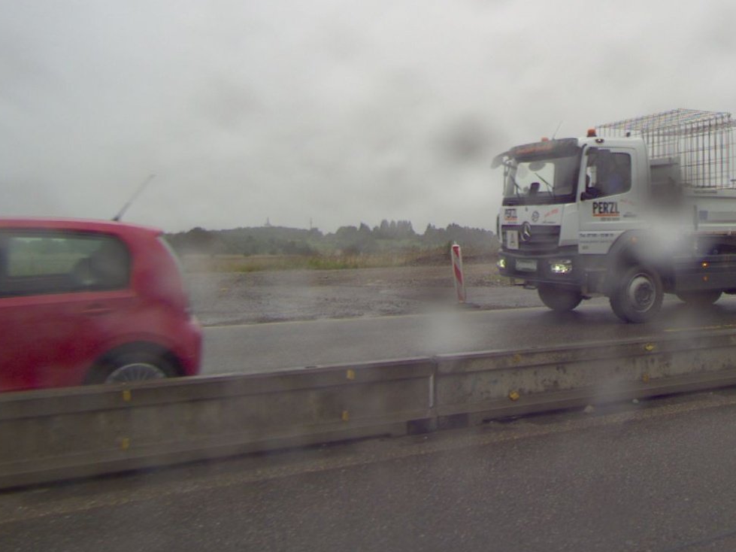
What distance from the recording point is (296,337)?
19.5ft

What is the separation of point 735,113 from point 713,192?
1.65 meters

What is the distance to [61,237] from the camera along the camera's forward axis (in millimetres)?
5345

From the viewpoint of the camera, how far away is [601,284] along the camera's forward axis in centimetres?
1266

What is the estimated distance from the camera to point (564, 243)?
12.3 m

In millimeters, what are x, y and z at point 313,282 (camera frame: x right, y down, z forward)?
(-405, 40, 5974)

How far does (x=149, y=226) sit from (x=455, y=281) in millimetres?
8875

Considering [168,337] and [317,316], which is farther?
[317,316]

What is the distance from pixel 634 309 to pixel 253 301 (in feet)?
25.6

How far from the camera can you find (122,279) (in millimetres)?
5507

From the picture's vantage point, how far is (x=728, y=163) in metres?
11.9

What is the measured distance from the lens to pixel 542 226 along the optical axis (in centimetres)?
1302

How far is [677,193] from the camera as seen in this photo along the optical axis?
11397 millimetres

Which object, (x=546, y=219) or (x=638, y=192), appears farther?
(x=546, y=219)

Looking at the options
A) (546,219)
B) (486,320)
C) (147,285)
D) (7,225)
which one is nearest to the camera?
(7,225)

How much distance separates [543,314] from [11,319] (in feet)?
28.2

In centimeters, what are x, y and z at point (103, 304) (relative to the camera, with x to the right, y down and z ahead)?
(-174, 17, 542)

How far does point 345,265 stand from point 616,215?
6.39 metres

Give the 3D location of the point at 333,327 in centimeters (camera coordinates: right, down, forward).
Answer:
(-25, 38, 601)

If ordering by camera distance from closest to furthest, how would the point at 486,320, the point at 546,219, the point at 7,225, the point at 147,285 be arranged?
the point at 7,225
the point at 147,285
the point at 486,320
the point at 546,219

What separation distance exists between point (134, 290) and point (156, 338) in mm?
353

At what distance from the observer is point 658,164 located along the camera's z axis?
11729 mm

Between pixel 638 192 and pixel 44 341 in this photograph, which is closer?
pixel 44 341
